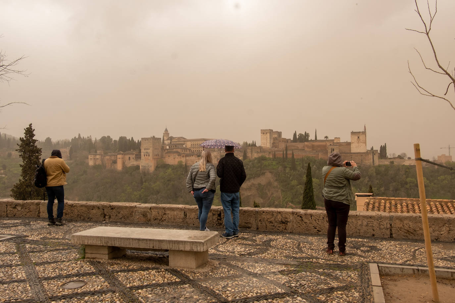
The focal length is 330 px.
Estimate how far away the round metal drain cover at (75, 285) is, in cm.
323.6
